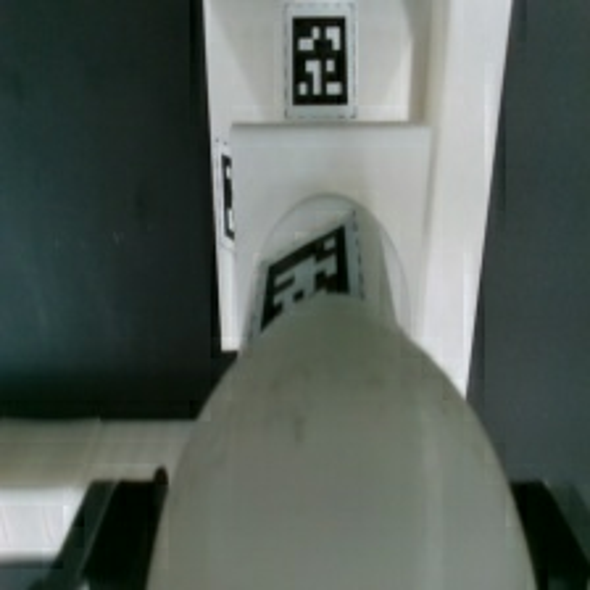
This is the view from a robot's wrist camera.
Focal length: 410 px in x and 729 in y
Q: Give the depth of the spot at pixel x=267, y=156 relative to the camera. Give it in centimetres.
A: Approximately 12.4 centimetres
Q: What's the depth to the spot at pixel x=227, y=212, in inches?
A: Approximately 7.2 inches
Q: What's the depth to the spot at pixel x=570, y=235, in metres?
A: Approximately 0.190 metres
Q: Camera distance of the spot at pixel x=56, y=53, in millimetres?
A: Approximately 167 millimetres
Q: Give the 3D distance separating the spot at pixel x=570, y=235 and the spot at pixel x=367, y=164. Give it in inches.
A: Approximately 4.8 inches
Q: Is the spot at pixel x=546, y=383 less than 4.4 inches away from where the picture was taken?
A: No
